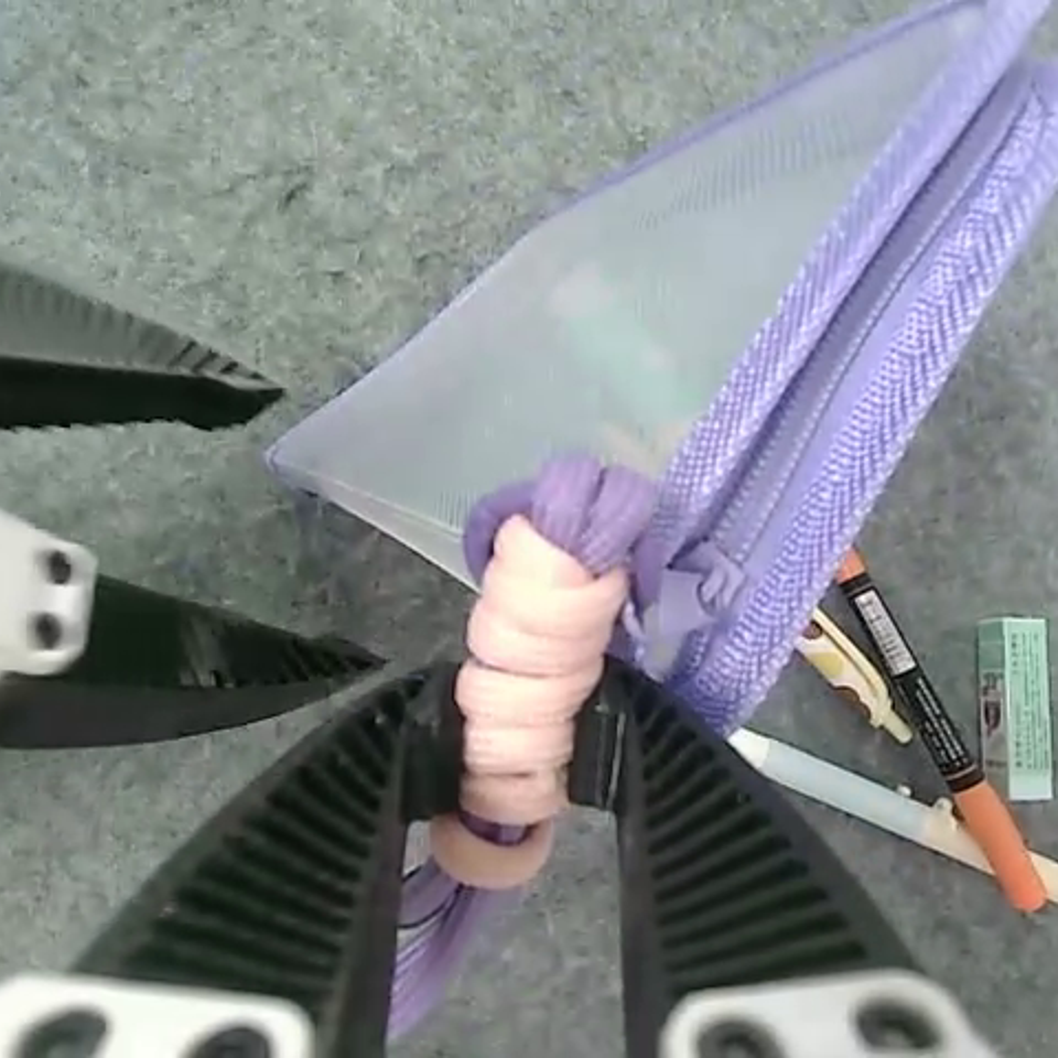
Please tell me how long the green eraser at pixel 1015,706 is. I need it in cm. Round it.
6

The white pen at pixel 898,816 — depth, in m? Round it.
0.32

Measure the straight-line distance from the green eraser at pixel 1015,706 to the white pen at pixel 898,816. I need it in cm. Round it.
5

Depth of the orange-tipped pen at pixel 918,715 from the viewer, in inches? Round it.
13

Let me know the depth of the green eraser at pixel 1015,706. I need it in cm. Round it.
33

